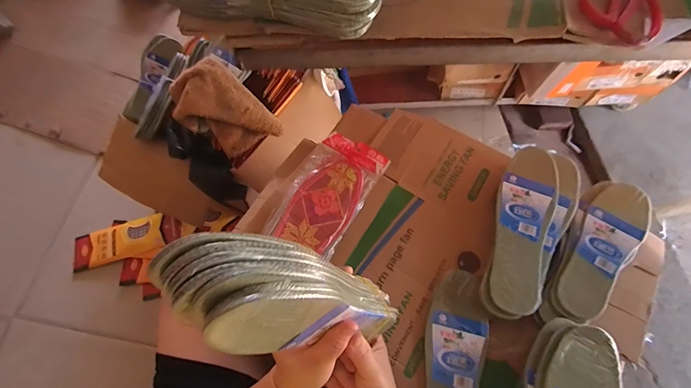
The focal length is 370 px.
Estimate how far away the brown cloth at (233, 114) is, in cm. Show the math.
Edge pixels: (181, 73), (253, 146)
Actual size ≈ 20.9 cm
Size in the image = √((253 − 181)² + (146 − 73)²) = 103 px
Depth = focal length × actual size / size in the image = 370 × 20.9 / 103 = 75.1 cm
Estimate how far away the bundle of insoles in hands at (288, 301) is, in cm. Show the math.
Edge pixels: (163, 295), (387, 295)
Actual size ≈ 17.1 cm
Size in the image = 387 − 163 = 224 px
Depth = focal length × actual size / size in the image = 370 × 17.1 / 224 = 28.2 cm
